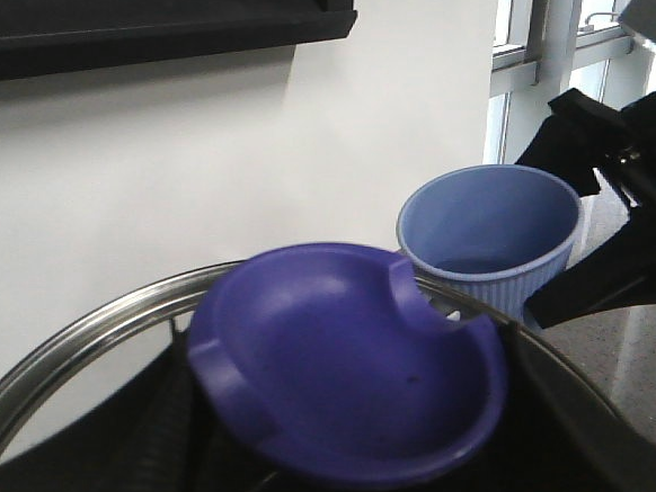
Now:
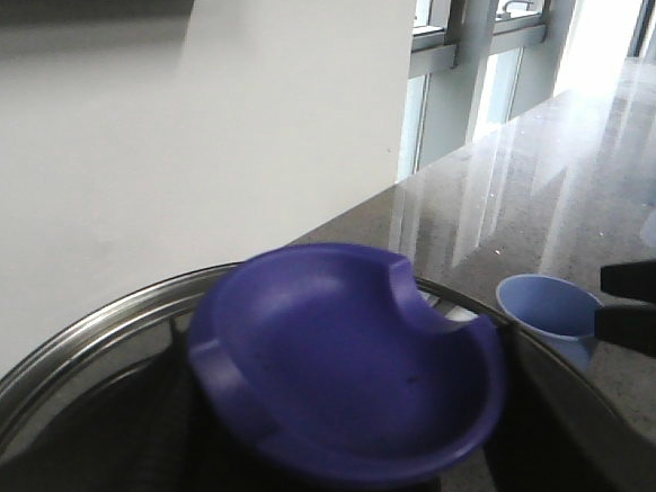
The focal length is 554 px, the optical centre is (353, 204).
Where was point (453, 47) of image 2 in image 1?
[534, 64]
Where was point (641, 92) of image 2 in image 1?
out of view
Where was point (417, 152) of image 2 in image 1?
hidden
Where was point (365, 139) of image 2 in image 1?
[448, 160]
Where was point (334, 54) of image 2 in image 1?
[417, 83]
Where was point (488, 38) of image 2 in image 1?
[570, 53]
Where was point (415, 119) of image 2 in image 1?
[496, 137]
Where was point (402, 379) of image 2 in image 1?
on the gripper
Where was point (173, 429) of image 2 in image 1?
on the gripper
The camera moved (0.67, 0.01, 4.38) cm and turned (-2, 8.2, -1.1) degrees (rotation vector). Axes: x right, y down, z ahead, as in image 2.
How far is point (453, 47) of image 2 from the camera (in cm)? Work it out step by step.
Match in image 1: (534, 64)
Lens distortion: small
Corrected for the turn = (534, 64) rotated by (2, -8.2, 1.1) degrees = (454, 51)
Parallax in y = 51 - 47 = 4 px, too small to triangulate
Depth by eye ≈ 159.4 cm
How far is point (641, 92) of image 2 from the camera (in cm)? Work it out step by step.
Match in image 1: out of view, so can't triangulate
Depth by eye ≈ 152.4 cm
